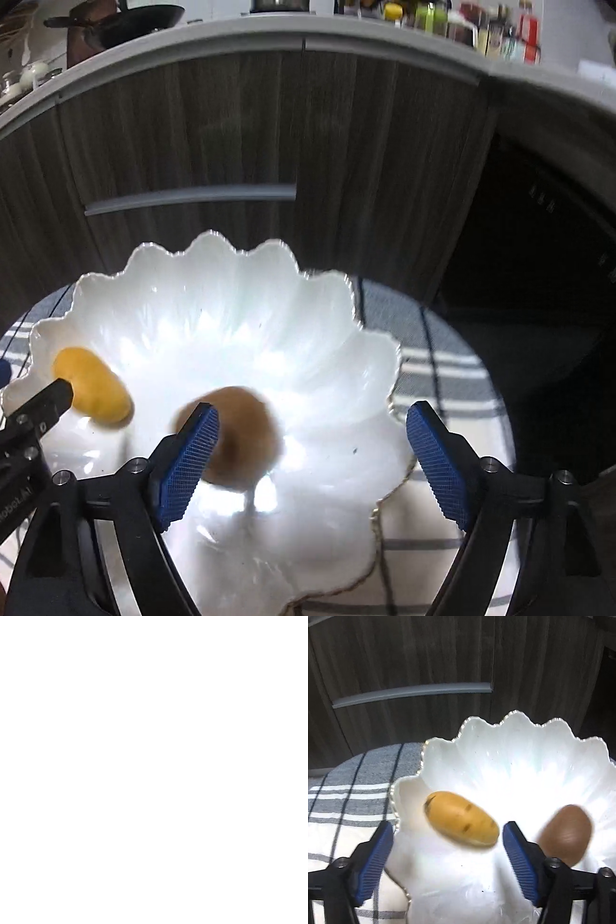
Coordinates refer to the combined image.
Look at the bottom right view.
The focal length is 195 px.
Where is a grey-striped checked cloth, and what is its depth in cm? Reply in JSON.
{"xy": [339, 812], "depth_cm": 23.1}
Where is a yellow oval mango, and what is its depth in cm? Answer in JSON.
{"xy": [461, 822], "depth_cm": 16.6}
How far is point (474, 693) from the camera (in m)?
0.616
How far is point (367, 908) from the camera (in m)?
0.150
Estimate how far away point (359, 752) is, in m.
0.798
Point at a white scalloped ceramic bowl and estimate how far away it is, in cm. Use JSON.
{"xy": [545, 748], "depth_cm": 23.3}
